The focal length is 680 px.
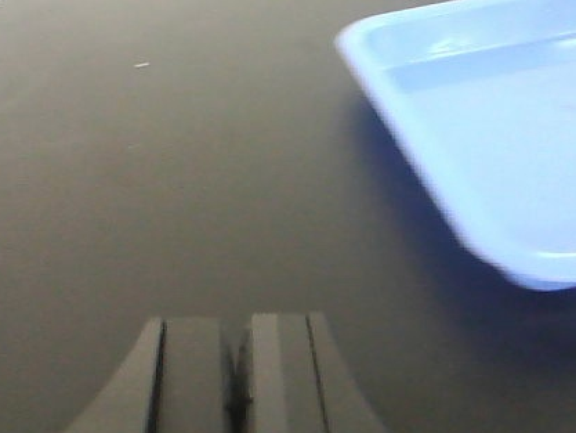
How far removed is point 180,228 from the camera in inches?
13.66

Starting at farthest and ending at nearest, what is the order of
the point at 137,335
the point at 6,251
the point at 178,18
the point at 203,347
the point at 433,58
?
the point at 178,18
the point at 433,58
the point at 6,251
the point at 137,335
the point at 203,347

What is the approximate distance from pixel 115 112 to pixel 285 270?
0.659 ft

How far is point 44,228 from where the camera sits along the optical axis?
1.171 feet

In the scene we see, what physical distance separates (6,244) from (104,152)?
3.55 inches

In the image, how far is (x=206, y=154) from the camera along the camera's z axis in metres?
0.40

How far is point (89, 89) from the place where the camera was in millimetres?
484

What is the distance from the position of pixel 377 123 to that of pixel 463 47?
0.340ft

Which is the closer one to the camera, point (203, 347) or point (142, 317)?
point (203, 347)

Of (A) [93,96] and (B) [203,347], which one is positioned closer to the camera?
(B) [203,347]

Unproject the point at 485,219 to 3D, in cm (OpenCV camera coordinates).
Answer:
(8.0, 0.1, 28.7)

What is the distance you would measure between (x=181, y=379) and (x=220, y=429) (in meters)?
0.01

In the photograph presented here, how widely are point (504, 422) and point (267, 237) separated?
0.14 meters

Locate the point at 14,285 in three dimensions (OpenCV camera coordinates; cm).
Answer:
(-13.2, 3.4, 32.3)

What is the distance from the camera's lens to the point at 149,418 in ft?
0.28

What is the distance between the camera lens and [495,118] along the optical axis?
399mm

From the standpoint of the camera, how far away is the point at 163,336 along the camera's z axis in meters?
0.10

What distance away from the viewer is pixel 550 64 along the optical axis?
44.2 cm

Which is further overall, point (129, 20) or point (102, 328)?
point (129, 20)

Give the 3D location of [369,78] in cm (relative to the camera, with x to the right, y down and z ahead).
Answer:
(4.6, -7.9, 39.0)

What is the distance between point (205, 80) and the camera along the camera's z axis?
47.6 cm

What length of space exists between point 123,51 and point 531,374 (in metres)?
0.39

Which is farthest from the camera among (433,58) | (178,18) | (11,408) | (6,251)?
(178,18)
